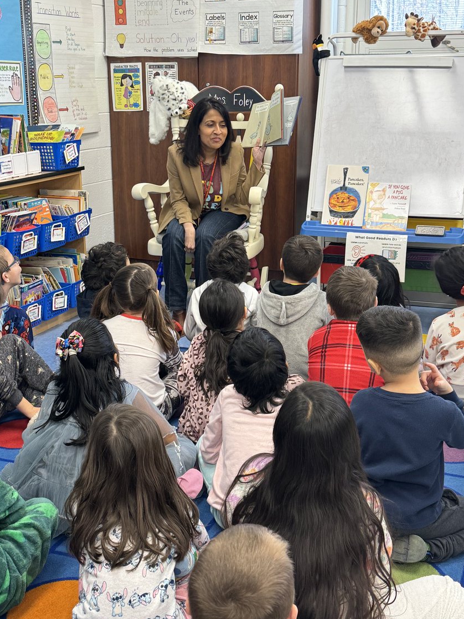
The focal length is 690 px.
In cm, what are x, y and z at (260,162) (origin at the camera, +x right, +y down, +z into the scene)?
(15, -78, 363)

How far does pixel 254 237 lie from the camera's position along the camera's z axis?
11.7 ft

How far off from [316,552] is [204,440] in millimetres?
873

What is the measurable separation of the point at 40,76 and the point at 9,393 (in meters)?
2.12

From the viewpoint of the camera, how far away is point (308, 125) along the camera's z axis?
428 centimetres

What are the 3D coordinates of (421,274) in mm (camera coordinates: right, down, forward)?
(1000, -186, 3642)

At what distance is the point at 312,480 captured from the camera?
121 centimetres

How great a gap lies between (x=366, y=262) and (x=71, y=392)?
53.6 inches

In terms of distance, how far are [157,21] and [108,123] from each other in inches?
28.3

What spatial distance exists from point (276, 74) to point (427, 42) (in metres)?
0.95

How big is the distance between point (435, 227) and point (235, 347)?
1866 mm

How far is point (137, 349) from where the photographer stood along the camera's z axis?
2327mm

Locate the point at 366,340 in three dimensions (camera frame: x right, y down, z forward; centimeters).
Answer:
(33, 8, 171)

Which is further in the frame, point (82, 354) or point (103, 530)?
point (82, 354)

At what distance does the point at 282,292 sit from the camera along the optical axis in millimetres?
2505

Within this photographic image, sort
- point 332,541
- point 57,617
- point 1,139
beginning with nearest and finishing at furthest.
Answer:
1. point 332,541
2. point 57,617
3. point 1,139

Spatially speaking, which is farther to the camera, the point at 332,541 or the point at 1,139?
the point at 1,139

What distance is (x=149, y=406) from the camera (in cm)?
199

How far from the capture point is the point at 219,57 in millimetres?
4086

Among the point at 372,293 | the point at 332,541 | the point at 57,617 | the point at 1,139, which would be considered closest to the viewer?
the point at 332,541

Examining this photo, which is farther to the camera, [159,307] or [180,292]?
[180,292]

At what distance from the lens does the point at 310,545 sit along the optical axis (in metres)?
1.17

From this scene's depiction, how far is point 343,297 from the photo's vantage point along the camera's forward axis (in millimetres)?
2200
